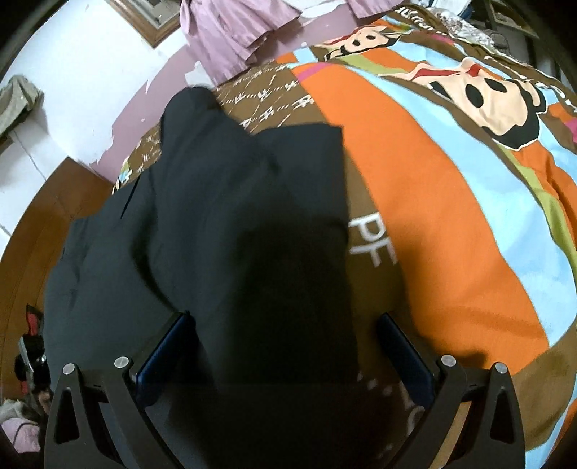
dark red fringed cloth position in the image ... Not visible
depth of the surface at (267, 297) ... 10.2 cm
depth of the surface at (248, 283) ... 10.4 cm
